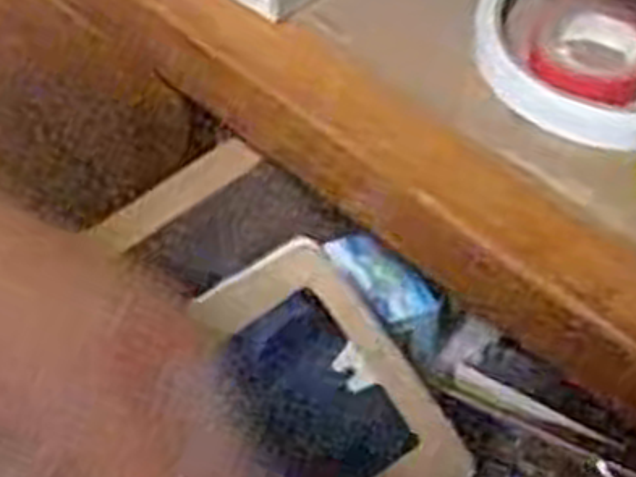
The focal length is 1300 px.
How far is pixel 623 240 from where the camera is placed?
0.408 metres

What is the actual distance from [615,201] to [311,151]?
4.07 inches

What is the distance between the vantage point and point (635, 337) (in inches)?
15.31

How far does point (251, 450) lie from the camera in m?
0.475

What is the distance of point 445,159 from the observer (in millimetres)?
433

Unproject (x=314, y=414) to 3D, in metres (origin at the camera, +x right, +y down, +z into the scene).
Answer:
(-0.001, 0.065, 0.474)

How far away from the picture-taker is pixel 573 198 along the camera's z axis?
0.420 meters

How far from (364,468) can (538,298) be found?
11.3cm

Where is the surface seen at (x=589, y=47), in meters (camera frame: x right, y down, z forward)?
(0.094, -0.066, 0.456)

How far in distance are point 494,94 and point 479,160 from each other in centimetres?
3.0

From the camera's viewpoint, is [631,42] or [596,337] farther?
[631,42]

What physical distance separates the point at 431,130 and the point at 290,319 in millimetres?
85

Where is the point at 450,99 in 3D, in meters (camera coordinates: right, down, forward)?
(0.045, -0.047, 0.449)

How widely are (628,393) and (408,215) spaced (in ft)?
0.300

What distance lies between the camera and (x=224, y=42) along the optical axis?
1.552 ft

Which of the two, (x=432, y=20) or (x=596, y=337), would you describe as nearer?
(x=596, y=337)

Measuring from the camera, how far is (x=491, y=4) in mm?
456

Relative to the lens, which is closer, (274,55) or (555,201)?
(555,201)

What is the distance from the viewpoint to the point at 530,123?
44.1cm

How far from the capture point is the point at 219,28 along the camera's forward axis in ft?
1.559

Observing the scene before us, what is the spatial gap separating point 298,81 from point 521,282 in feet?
0.363
